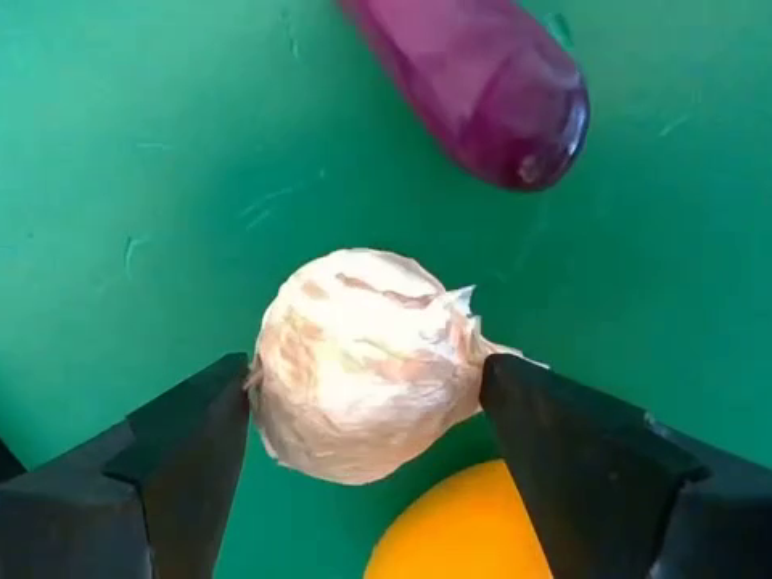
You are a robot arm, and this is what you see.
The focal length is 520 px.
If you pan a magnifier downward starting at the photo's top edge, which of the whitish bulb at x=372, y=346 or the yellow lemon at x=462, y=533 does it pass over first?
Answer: The whitish bulb
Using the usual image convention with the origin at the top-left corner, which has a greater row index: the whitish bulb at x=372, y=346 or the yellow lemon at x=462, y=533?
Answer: The yellow lemon
